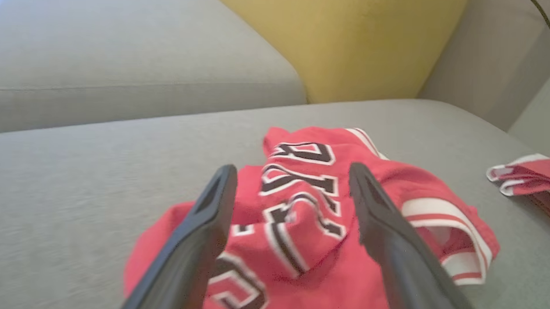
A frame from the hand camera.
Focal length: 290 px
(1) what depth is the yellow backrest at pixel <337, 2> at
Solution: 54.0 centimeters
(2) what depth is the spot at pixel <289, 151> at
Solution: 18.9 centimeters
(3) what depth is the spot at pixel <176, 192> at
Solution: 22.3 centimeters
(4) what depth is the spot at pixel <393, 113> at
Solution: 44.1 centimeters
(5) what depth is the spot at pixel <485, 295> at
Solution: 20.2 centimeters
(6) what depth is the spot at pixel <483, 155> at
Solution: 38.5 centimeters
